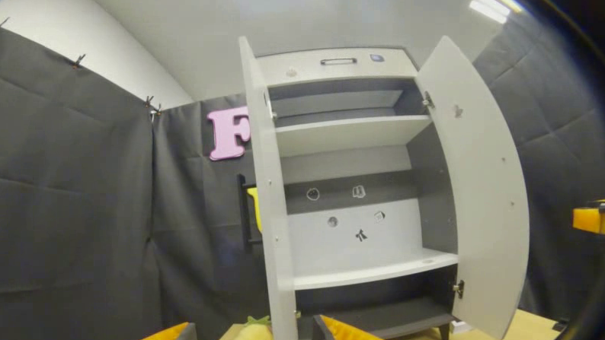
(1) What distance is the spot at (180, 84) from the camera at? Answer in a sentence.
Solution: The spot at (180, 84) appears at a camera distance of 107.6 centimetres.
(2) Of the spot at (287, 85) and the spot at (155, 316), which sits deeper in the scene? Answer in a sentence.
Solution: In this photo, of the spot at (287, 85) and the spot at (155, 316), the more distant one is the spot at (155, 316).
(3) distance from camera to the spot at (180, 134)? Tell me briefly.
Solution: The spot at (180, 134) is at a depth of 51.6 centimetres.
